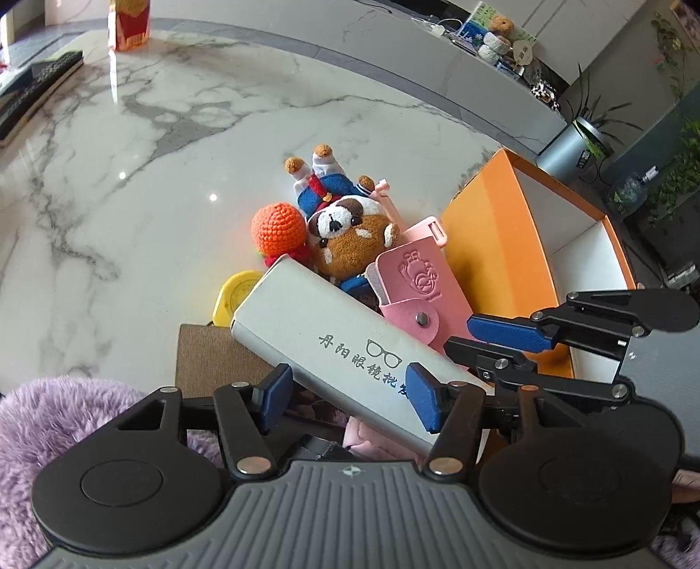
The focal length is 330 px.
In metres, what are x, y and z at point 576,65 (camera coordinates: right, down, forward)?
(1.354, -1.364, 1.244)

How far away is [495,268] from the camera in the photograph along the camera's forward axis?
0.256 meters

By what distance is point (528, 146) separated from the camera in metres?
1.646

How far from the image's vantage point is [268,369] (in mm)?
180

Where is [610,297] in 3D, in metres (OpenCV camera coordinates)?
(0.146, 0.003, 0.141)

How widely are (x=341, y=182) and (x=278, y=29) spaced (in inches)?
62.71

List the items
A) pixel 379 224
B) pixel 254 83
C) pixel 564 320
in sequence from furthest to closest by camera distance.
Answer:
1. pixel 254 83
2. pixel 379 224
3. pixel 564 320

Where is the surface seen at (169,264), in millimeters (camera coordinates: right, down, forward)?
(-142, -22, 228)

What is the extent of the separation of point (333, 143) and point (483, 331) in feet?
0.904

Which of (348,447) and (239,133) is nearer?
(348,447)

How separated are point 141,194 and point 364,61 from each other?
1.587 metres

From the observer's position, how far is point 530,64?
1322 millimetres

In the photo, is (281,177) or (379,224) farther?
(281,177)

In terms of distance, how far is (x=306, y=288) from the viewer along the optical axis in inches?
6.94

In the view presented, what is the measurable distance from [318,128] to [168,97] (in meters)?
0.196

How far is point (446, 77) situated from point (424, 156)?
55.27 inches

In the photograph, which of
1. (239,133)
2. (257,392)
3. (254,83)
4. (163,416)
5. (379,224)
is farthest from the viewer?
(254,83)

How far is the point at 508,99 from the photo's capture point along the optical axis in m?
1.406

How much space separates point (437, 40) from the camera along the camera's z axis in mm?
1200

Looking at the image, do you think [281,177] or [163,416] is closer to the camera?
[163,416]

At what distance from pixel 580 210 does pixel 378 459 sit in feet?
1.210

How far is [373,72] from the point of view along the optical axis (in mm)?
1338

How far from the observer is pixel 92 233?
21.0cm
